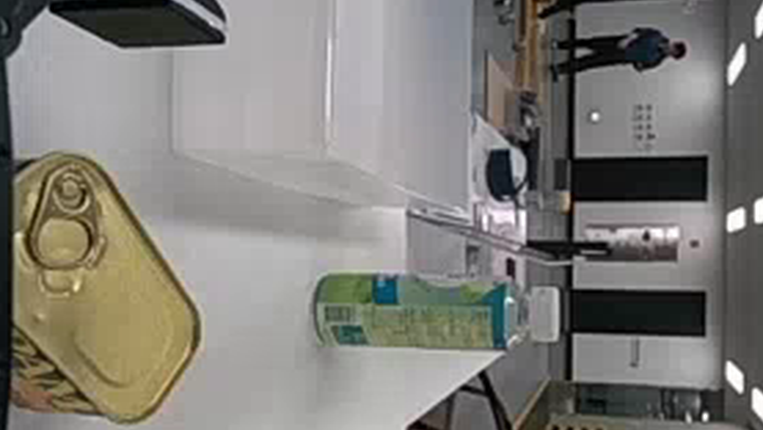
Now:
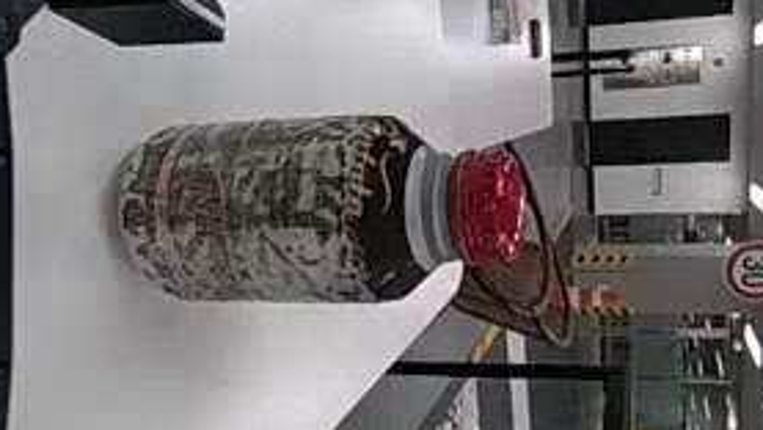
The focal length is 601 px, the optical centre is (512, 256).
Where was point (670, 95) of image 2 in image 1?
[650, 270]
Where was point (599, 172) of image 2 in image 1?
[578, 338]
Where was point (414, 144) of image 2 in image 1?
out of view
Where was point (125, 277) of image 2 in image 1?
out of view
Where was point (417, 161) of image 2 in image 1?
out of view
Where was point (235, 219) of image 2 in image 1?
out of view
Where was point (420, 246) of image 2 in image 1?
out of view
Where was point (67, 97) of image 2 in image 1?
out of view
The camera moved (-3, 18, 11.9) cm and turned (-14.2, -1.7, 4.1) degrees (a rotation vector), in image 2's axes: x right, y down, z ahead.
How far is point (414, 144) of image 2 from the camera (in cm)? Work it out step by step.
In image 1: out of view, so can't triangulate
Estimated depth ≈ 19.8 cm
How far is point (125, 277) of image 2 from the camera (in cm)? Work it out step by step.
In image 1: out of view, so can't triangulate
Estimated depth ≈ 20.4 cm
